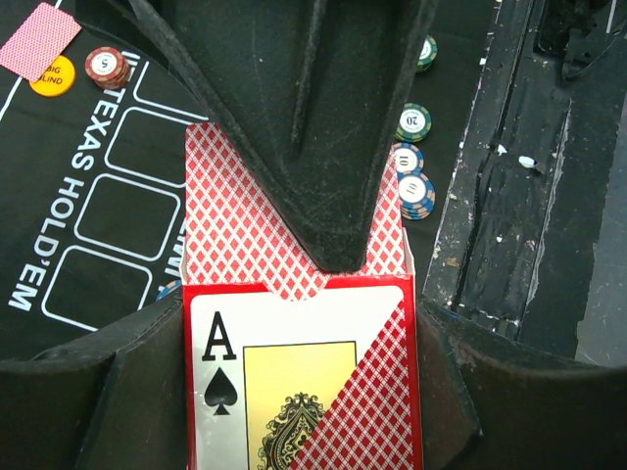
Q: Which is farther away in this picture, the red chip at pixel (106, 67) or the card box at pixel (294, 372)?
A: The red chip
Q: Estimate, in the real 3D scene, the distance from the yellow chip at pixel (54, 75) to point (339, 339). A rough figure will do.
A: 0.46 m
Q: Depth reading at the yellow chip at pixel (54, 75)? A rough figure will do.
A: 0.41 m
